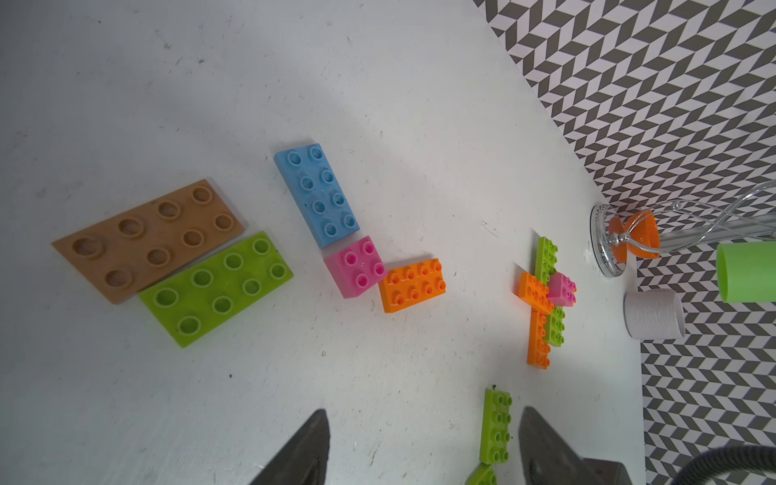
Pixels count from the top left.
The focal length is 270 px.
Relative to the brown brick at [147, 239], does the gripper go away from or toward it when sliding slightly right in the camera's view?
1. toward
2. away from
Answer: 2
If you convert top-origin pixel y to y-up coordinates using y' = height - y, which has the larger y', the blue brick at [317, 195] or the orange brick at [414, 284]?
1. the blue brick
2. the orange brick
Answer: 1
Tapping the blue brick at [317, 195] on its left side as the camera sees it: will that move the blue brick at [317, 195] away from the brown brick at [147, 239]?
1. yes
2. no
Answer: 1
